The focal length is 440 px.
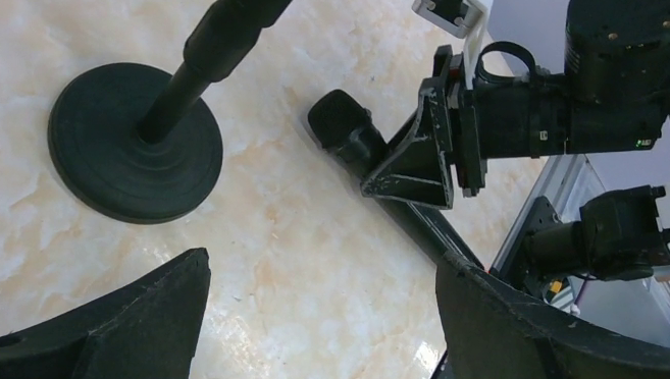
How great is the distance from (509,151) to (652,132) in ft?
0.271

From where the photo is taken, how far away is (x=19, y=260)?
23.0 cm

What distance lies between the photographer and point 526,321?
0.285ft

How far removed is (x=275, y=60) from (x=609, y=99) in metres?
0.258

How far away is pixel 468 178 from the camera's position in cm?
33.1

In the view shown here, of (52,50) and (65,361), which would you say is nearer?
(65,361)

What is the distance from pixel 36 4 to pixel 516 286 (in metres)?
0.515

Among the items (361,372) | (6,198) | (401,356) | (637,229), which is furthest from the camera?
(637,229)

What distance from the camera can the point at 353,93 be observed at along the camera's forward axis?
1.470 ft

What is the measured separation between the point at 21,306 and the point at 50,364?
0.687ft

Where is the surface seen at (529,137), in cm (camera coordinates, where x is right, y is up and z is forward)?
(13.3, 3.6, 30.7)

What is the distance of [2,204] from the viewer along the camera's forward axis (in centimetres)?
23.3

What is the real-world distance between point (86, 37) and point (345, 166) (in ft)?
0.742

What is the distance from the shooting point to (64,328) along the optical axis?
78mm

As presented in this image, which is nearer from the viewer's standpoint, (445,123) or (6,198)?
(6,198)

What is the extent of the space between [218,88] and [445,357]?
0.317 meters

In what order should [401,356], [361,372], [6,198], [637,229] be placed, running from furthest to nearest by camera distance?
[637,229] → [401,356] → [361,372] → [6,198]

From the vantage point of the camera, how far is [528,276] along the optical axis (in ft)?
1.723

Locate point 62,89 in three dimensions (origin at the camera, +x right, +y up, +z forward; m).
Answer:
(-0.172, 0.063, 0.272)

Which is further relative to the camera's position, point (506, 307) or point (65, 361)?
point (506, 307)

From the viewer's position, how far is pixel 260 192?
13.46 inches

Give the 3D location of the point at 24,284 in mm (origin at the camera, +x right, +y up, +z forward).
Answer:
(-168, -52, 228)

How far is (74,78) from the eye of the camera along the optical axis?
0.878ft
